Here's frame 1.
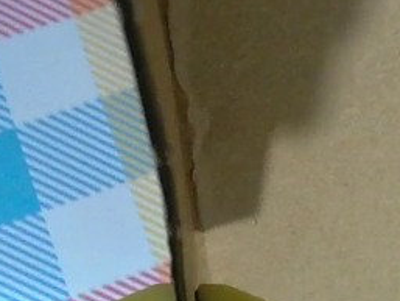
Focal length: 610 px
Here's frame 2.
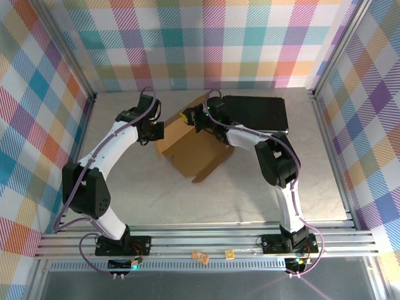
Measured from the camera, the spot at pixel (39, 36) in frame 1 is 0.601 metres away.
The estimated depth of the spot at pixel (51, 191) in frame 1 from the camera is 0.602 metres.
